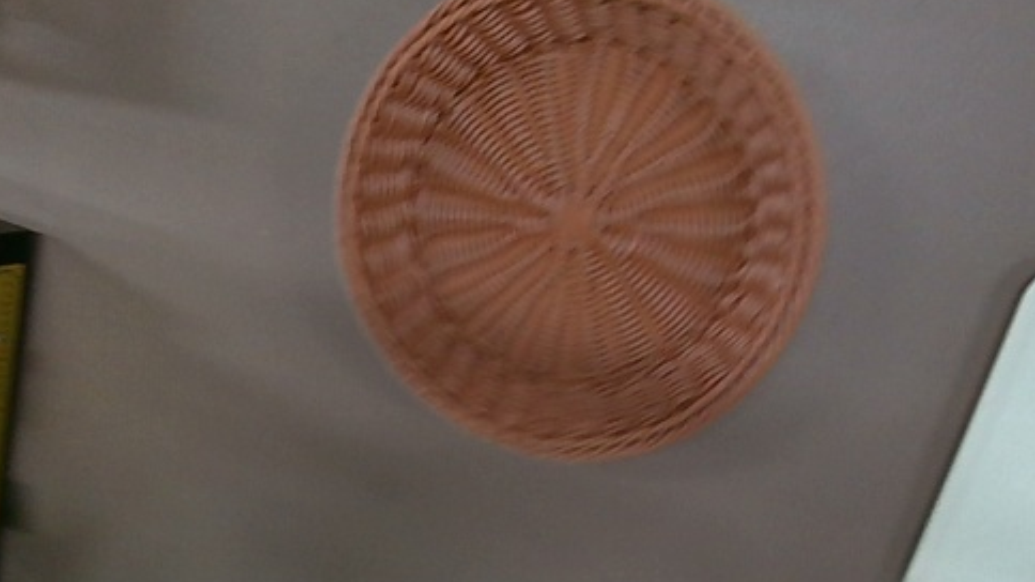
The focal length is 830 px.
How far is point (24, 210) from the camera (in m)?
0.604
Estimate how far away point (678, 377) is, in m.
0.534
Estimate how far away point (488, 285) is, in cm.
55.6
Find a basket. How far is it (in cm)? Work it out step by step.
Location: (580, 206)
Edge pixels: (355, 113), (805, 303)
Size in pixels = sqrt((805 - 355)^2 + (303 - 113)^2) = 488 px
Real size: about 28.9 cm
Distance from the camera = focal length * real size / size in pixels = 830 * 28.9 / 488 = 49.2 cm
